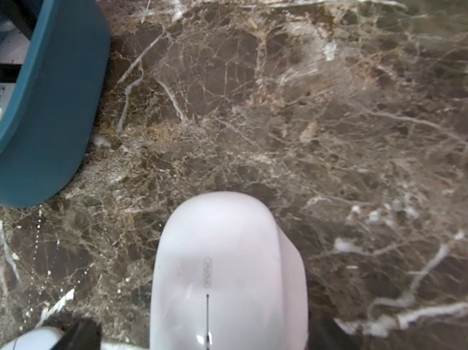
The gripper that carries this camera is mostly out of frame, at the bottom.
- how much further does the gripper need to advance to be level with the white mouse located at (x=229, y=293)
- It's 1.8 cm.
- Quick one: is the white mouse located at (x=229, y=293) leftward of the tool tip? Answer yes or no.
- No
